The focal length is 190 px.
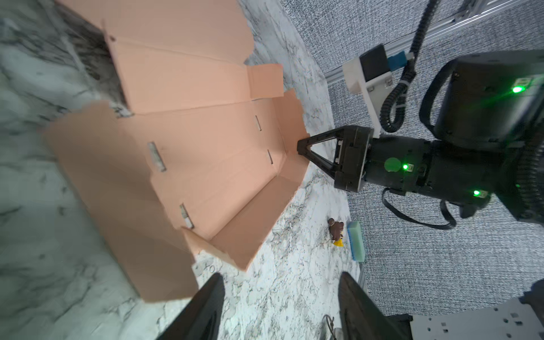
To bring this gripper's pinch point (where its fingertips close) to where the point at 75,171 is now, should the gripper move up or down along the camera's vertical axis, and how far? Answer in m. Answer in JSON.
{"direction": "up", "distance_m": 0.051}

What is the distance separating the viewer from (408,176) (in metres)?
0.190

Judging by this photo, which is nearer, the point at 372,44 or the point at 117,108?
the point at 117,108

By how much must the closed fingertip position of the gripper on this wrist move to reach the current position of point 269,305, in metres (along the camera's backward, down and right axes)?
(-0.113, 0.086, -0.009)

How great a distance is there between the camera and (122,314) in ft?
0.330

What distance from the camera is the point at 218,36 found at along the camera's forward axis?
18.7 cm

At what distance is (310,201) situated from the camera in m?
0.379

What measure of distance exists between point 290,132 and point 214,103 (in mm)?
118

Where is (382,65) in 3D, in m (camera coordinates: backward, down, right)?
(-0.190, -0.100, 0.104)

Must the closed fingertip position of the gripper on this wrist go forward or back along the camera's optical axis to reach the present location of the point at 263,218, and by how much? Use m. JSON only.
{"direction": "forward", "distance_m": 0.091}

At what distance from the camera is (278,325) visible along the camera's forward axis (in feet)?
0.702

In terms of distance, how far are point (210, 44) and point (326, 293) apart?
0.406m

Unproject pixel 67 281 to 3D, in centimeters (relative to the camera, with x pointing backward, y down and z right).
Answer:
(-8.6, 4.6, -9.6)

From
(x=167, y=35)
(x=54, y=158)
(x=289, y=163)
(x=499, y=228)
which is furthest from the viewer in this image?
(x=499, y=228)

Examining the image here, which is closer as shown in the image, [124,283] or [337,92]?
[124,283]

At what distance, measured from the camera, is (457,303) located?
61.1 centimetres

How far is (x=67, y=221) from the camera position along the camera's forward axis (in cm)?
9.0

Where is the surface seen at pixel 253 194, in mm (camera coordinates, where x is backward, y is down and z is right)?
(-215, 23, -28)

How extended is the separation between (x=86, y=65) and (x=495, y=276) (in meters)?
0.964

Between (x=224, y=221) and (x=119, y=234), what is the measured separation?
83 millimetres

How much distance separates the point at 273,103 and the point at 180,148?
152mm

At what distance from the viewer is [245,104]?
0.728ft

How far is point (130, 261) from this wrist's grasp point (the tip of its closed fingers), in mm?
81

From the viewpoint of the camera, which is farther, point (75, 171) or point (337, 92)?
point (337, 92)

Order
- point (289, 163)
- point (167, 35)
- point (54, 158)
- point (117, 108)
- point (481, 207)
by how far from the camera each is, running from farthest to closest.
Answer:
point (289, 163) → point (481, 207) → point (167, 35) → point (117, 108) → point (54, 158)

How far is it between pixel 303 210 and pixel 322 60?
0.591 meters

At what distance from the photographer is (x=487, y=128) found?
5.74 inches
